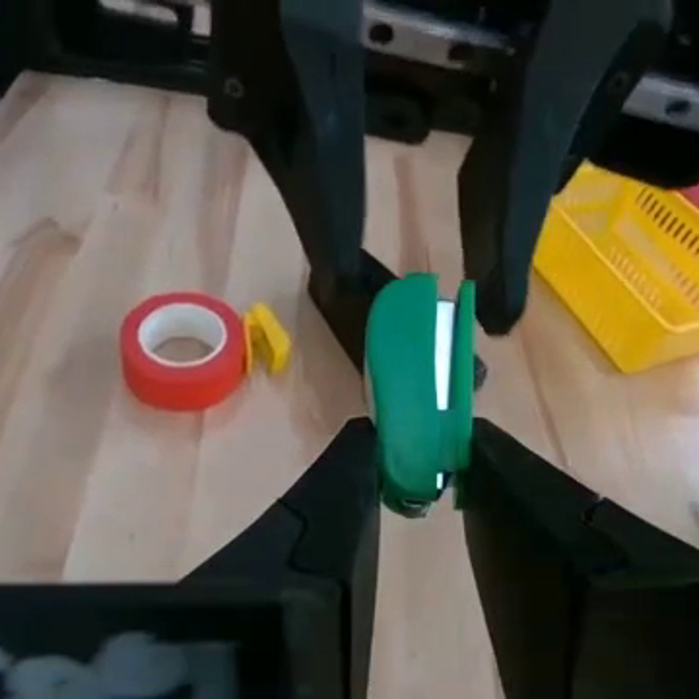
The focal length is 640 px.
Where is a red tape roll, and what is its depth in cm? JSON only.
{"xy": [169, 385], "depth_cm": 30.2}
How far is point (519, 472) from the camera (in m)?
0.08
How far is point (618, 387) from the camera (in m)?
0.38
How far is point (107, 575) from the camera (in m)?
0.26
